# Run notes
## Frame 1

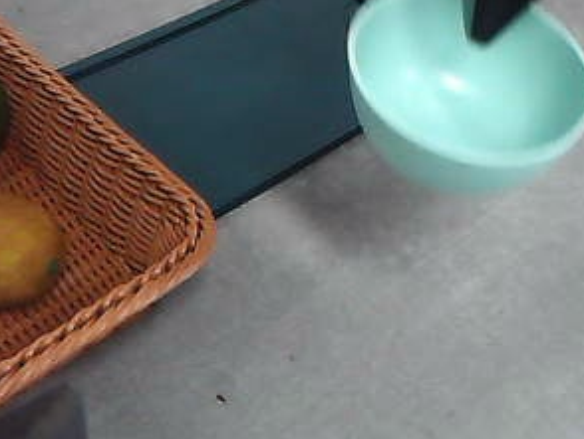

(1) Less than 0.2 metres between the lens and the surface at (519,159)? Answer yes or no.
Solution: No
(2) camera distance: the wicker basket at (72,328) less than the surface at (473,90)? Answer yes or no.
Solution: Yes
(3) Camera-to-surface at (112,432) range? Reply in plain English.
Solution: Depth: 0.470 metres.
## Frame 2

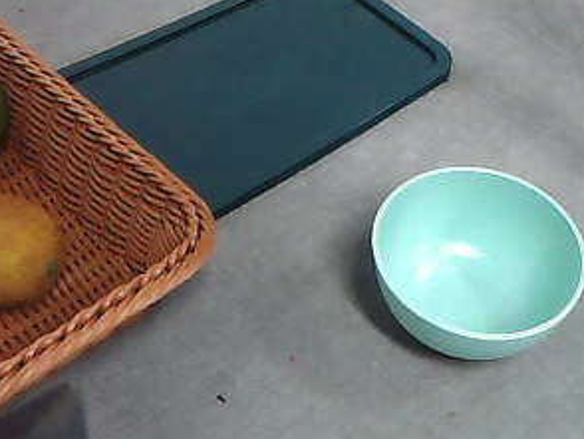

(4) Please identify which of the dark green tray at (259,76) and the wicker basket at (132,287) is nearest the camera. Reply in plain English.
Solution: The wicker basket is closest.
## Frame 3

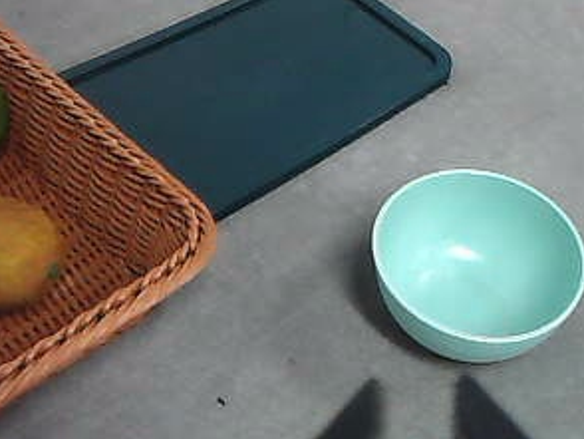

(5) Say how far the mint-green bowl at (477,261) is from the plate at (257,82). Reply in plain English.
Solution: That's roughly 0.210 metres.
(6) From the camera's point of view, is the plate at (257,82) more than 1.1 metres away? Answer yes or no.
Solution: No
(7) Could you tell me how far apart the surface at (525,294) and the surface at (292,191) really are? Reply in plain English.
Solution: roughly 0.162 metres
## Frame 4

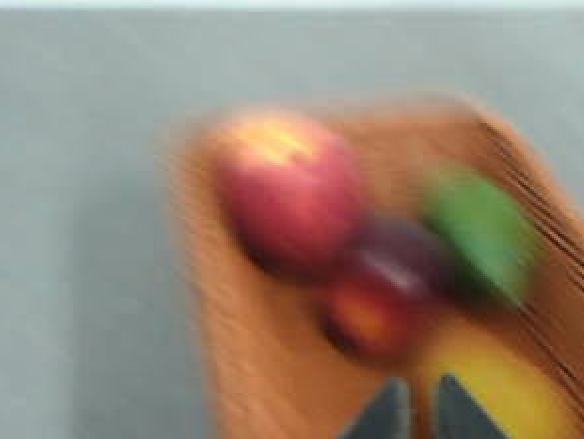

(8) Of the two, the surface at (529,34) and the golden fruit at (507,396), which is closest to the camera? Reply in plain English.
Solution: Pretty sure it's the golden fruit at (507,396).
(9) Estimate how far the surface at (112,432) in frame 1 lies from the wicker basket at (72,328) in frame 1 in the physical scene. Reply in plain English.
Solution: It comes to 0.067 metres.
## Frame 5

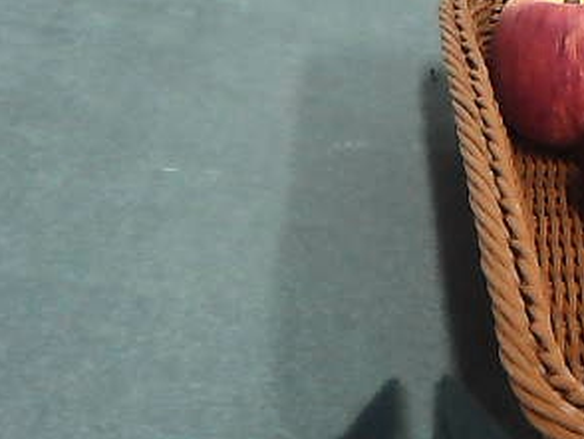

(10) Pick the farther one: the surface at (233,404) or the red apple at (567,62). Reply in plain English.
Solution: The red apple at (567,62) is more distant.
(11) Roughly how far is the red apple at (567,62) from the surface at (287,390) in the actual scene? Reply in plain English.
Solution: Looks like 0.177 metres.
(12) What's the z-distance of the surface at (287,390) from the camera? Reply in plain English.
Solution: 0.280 metres, roughly.
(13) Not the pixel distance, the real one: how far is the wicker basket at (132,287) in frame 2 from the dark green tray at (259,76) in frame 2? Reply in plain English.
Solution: Just about 0.241 metres.
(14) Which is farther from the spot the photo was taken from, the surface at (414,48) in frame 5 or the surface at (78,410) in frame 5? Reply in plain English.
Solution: My answer is the surface at (414,48) in frame 5.
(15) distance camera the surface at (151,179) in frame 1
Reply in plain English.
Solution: Around 0.495 metres.
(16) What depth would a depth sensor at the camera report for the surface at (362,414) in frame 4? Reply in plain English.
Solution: That's 0.111 metres.
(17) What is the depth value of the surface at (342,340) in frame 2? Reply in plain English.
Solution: Looks like 0.508 metres.
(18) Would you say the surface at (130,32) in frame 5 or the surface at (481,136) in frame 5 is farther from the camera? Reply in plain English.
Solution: The surface at (130,32) in frame 5, I'd say.
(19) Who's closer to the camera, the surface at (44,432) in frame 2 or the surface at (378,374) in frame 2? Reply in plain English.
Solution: The surface at (44,432) in frame 2 is closer.
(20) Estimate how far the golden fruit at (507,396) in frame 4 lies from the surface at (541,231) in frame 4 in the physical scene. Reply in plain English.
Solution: Straight line: 0.121 metres.
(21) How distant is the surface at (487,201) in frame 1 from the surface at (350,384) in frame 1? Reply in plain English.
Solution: Best guess: 0.164 metres.
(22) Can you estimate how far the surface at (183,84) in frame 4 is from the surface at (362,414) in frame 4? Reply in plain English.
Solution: roughly 0.571 metres
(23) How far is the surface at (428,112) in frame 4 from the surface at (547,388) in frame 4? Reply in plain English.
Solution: Estimated: 0.211 metres.
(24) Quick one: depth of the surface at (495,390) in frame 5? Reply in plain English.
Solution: 0.284 metres.
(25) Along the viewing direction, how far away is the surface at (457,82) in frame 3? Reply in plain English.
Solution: Depth: 0.656 metres.
